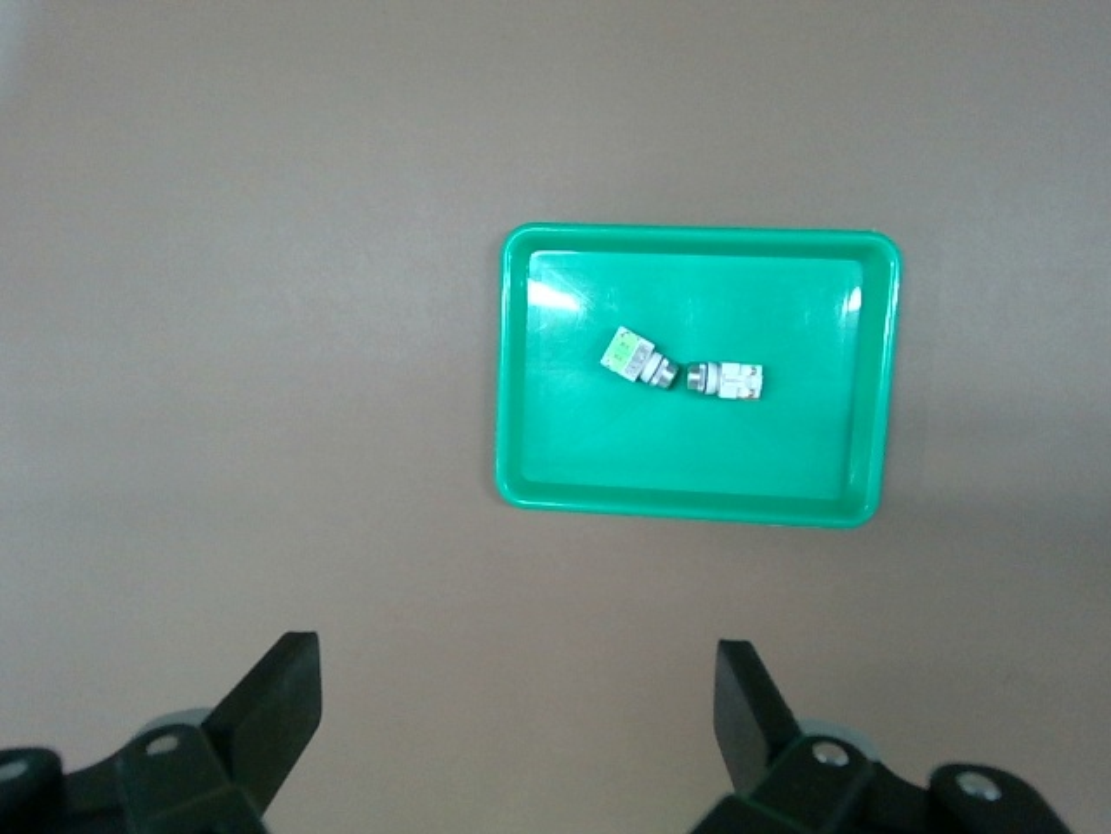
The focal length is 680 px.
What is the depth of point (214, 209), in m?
0.631
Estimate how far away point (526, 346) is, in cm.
61.6
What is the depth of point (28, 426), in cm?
67.7
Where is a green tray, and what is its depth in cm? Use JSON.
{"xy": [801, 304], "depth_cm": 58.7}
